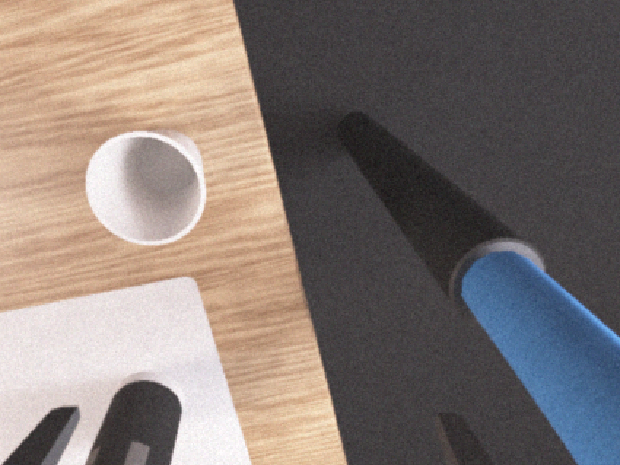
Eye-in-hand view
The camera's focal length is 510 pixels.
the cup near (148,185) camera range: 42 centimetres
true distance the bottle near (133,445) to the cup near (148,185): 21 centimetres
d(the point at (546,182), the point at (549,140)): 11 centimetres
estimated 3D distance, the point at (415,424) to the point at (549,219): 72 centimetres
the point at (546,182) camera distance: 129 centimetres
